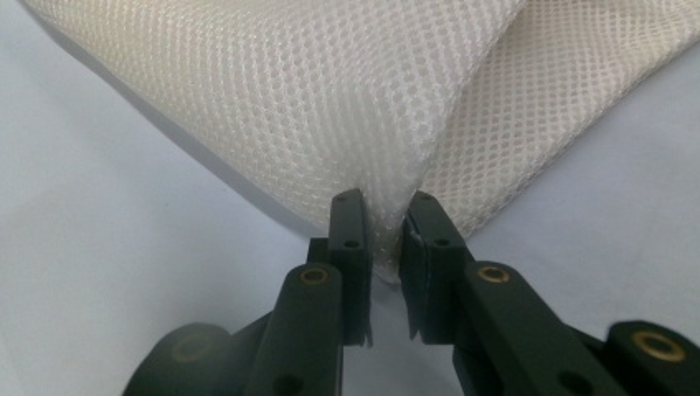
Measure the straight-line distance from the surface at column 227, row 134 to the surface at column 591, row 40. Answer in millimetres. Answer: My estimate is 148 mm.
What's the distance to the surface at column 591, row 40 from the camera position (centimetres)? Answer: 14.5 cm, roughly.
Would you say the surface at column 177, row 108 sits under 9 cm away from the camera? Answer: No.
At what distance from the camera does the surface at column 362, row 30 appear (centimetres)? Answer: Approximately 10.1 cm.
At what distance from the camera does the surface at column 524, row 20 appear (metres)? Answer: Its depth is about 0.159 m.
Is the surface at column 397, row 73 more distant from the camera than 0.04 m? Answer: Yes.
